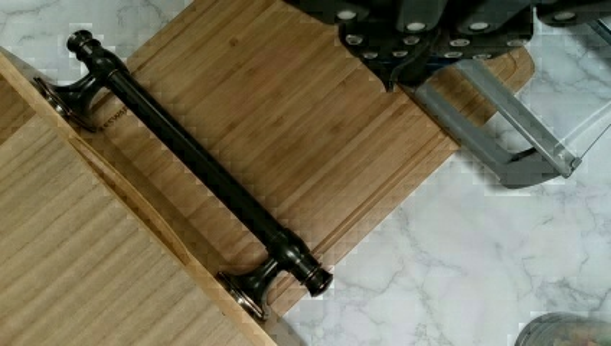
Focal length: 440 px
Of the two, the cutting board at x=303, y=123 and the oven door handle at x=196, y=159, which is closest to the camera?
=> The oven door handle, by the look of it.
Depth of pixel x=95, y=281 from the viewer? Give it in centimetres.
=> It's about 41.5cm away.
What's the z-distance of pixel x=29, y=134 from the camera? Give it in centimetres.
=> About 43.6cm.
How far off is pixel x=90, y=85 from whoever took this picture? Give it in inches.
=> Roughly 15.4in.
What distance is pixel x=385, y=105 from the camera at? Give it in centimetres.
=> Pixel x=385, y=105 sits about 43.6cm away.
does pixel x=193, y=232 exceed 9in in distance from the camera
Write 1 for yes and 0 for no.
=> 1
